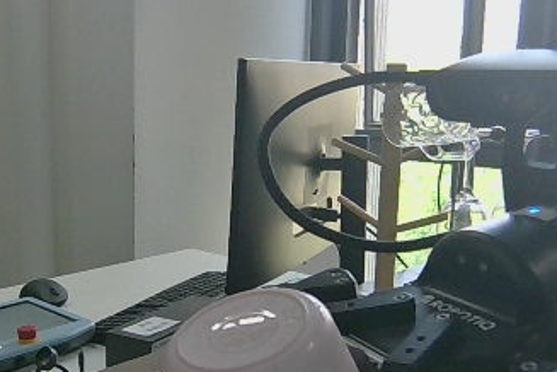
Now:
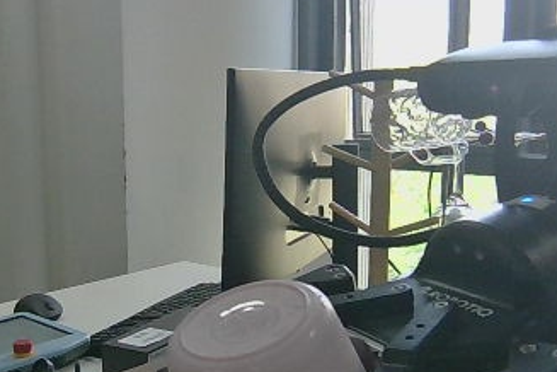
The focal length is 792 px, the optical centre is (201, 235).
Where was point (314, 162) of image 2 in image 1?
[323, 154]
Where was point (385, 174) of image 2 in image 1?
[395, 170]
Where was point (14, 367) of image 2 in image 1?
[18, 353]
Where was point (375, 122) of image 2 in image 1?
[386, 116]
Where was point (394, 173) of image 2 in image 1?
[404, 165]
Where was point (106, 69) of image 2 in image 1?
[117, 53]
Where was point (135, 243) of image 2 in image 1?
[142, 228]
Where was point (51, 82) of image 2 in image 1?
[62, 66]
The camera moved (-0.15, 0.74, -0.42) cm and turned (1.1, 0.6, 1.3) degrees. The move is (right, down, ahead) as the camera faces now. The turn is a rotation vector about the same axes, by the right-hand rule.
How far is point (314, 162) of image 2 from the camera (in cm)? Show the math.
Same point in image 1: (323, 154)
Lens distortion: small
Without the rotation = (323, 154) rotated by (-1.1, -0.6, -1.3) degrees = (313, 167)
Parallax in y = 167 - 162 = 5 px, too small to triangulate
Depth: about 130.5 cm
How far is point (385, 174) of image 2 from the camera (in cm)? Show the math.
Same point in image 1: (395, 170)
Lens distortion: small
Without the rotation = (395, 170) rotated by (-1.1, -0.6, -1.3) degrees = (385, 181)
Parallax in y = 181 - 174 = 7 px, too small to triangulate
Depth: about 97.9 cm
